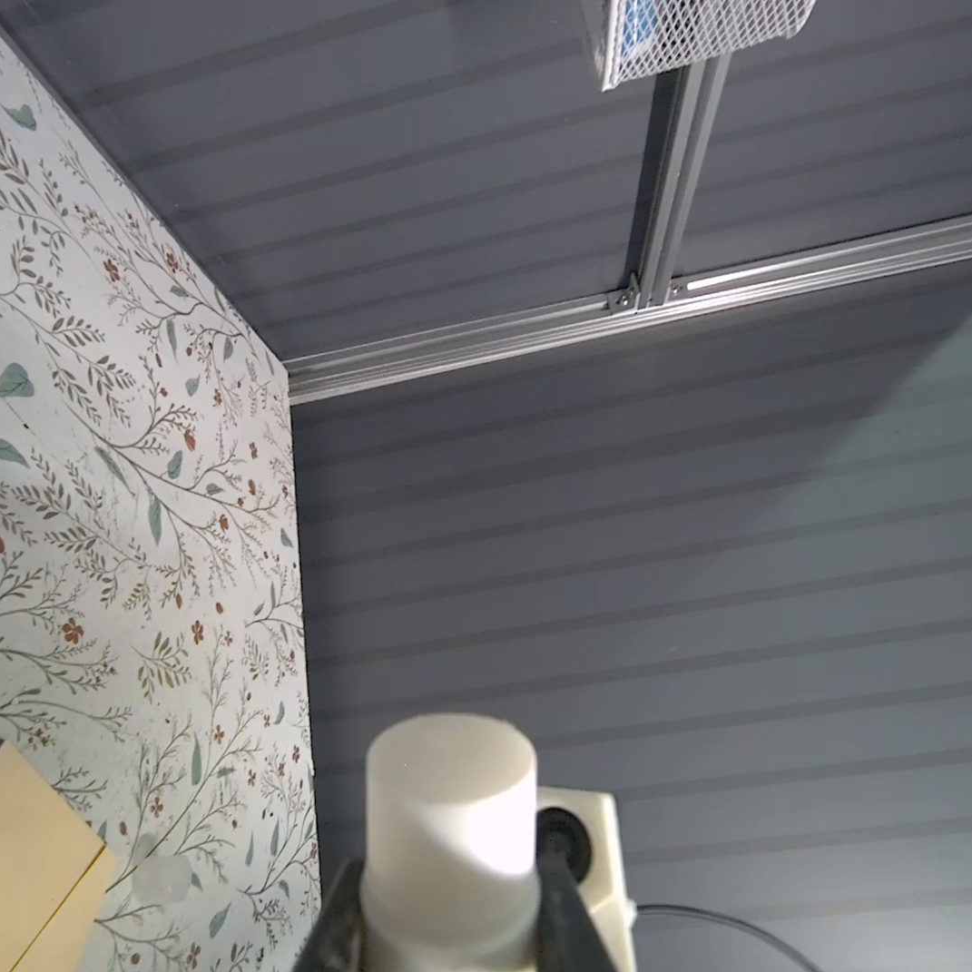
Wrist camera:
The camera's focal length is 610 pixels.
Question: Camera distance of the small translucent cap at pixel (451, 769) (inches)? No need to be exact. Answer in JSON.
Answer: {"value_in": 3}

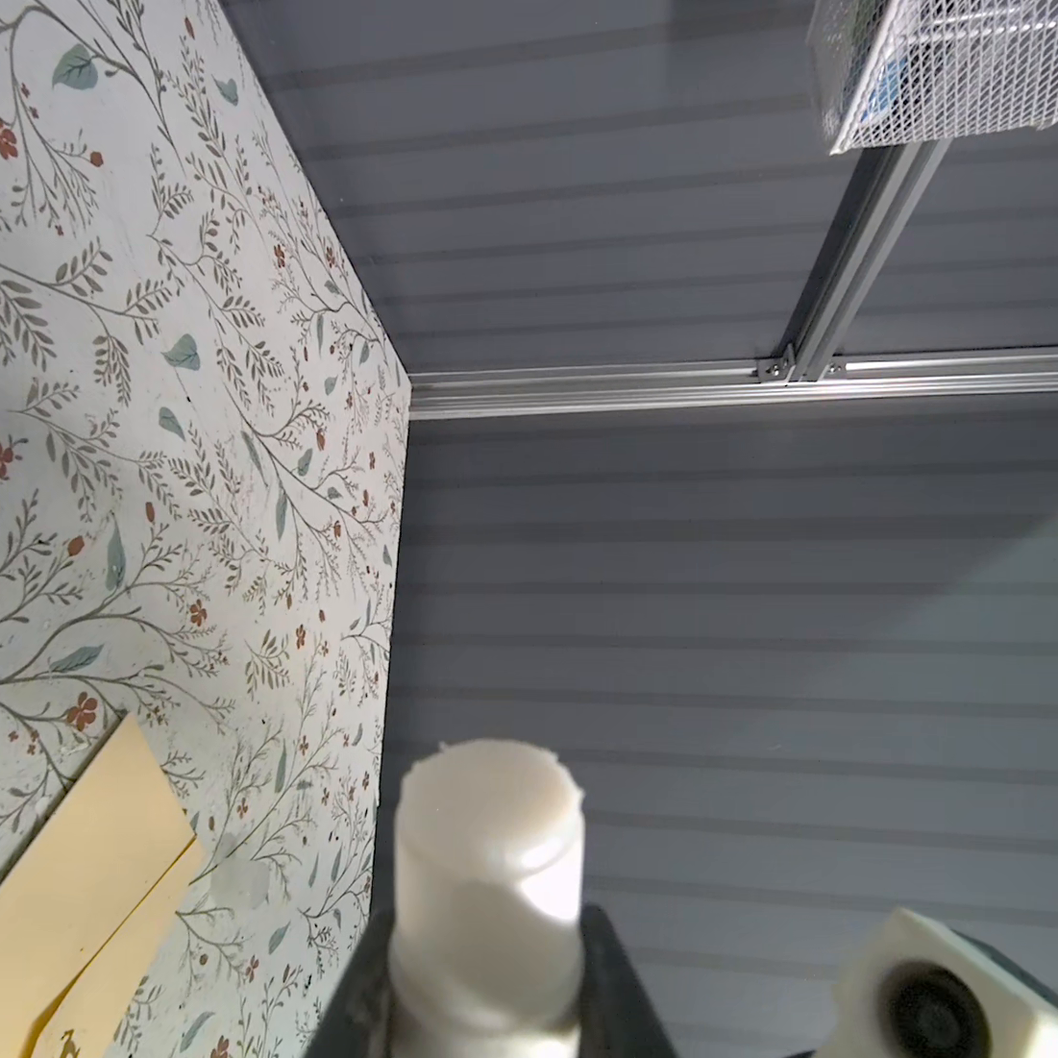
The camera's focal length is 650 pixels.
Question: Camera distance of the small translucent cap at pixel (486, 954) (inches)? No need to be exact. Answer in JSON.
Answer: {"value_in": 3}

